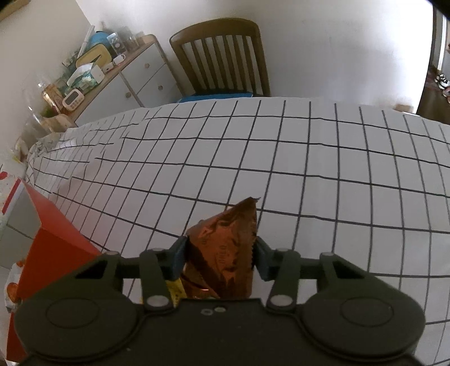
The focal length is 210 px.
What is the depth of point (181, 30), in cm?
70.2
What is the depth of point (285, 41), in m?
0.67
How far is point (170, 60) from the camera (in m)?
0.88
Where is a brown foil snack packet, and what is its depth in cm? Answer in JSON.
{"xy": [218, 270], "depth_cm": 11.2}
